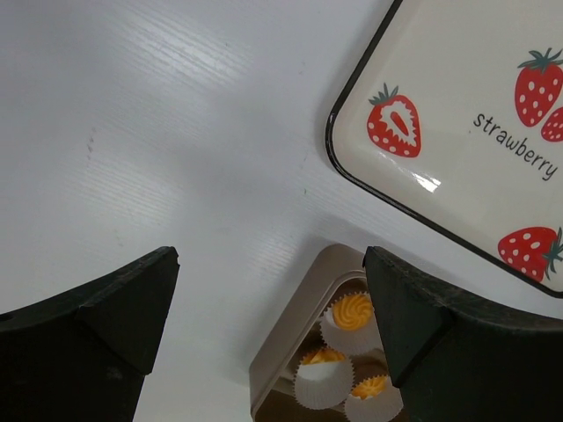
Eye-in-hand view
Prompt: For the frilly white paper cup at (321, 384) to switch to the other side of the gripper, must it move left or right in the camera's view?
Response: left

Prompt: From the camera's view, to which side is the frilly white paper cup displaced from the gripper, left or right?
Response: right

